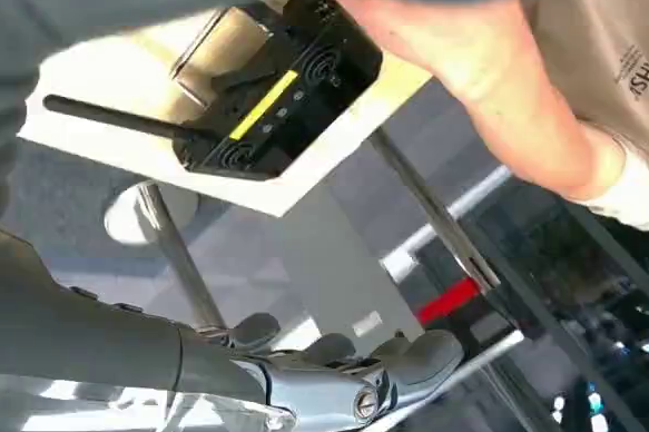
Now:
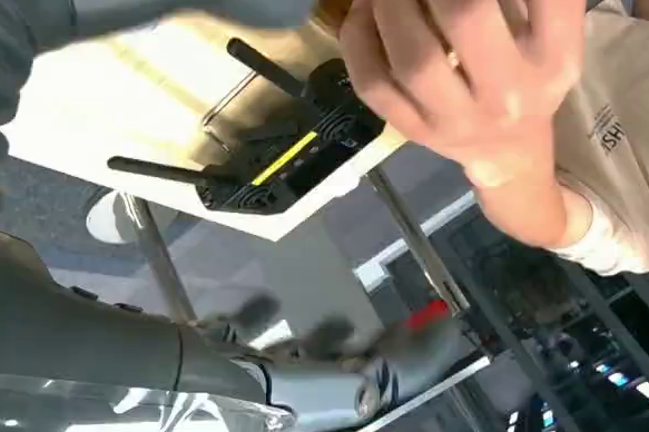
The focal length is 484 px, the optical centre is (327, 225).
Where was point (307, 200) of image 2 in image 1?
[305, 164]
